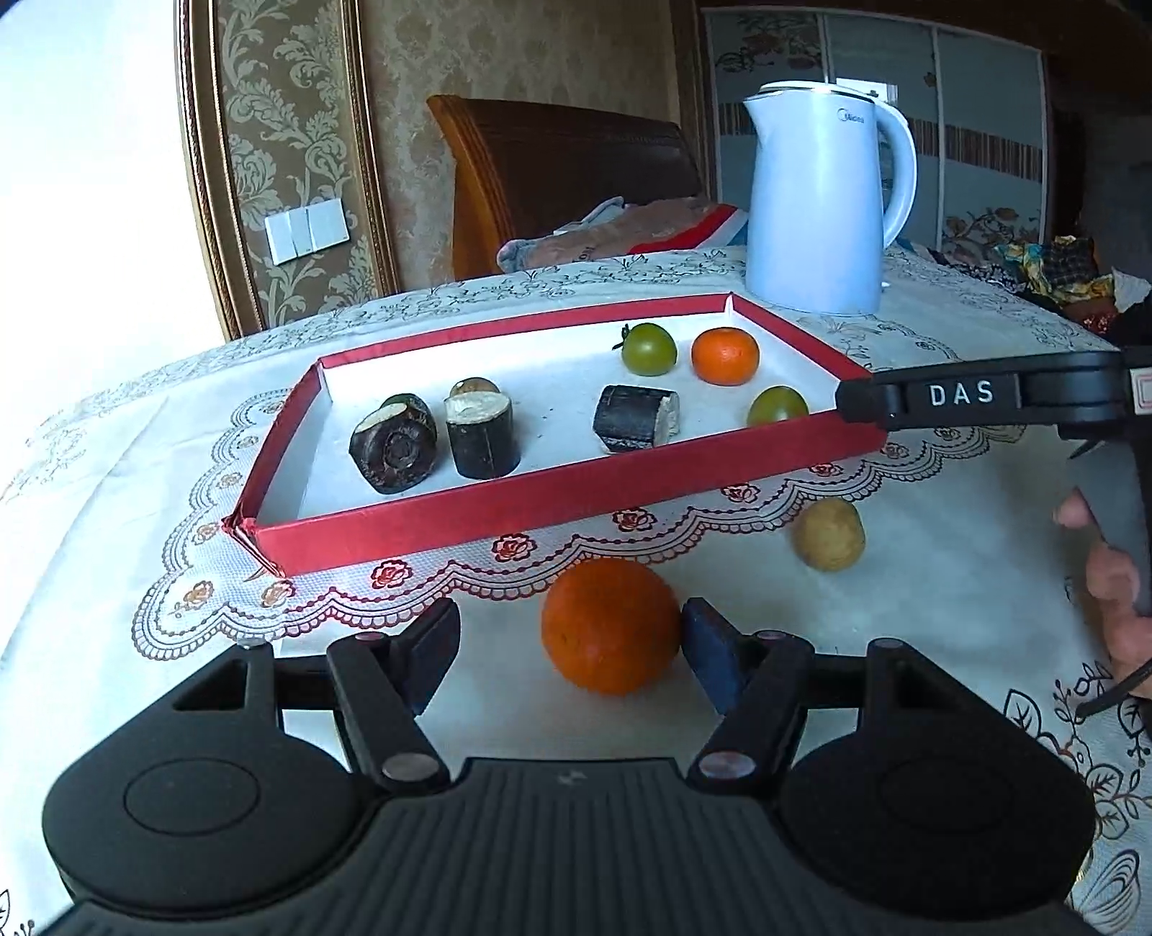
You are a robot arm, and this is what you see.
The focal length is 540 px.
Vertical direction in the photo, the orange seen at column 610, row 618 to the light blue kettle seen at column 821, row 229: up.
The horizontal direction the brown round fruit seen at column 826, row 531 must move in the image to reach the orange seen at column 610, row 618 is left.
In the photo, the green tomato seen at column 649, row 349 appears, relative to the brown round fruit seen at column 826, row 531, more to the left.
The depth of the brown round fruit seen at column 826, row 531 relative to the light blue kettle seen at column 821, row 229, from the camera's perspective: closer.
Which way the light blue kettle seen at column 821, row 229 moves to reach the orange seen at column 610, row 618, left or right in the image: left.
